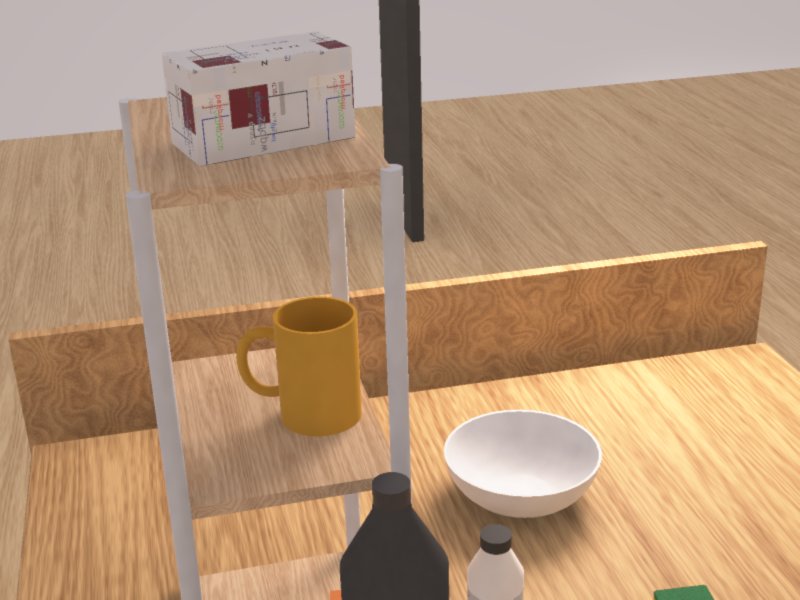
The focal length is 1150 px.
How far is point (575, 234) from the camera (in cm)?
409.7
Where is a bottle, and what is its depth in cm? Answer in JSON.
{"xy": [495, 568], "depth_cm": 108.4}
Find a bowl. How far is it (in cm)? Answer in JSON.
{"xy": [522, 462], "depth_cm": 144.1}
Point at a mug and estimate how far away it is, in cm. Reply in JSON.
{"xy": [311, 365], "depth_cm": 97.6}
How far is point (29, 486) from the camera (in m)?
1.440
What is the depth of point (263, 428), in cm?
102.2
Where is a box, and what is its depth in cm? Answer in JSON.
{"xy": [259, 96], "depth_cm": 85.2}
